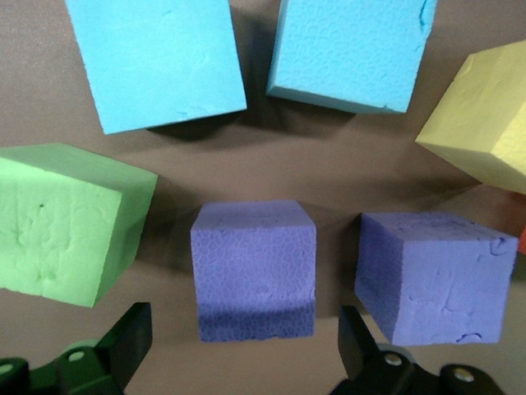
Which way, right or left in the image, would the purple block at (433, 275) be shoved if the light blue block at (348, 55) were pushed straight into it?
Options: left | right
right
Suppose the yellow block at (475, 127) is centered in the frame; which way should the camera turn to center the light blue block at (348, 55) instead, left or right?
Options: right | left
left
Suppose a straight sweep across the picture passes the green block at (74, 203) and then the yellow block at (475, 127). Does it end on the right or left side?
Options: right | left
right
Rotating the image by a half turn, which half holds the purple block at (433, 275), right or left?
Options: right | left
left
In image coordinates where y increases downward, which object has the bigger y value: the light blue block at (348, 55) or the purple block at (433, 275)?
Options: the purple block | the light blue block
the purple block
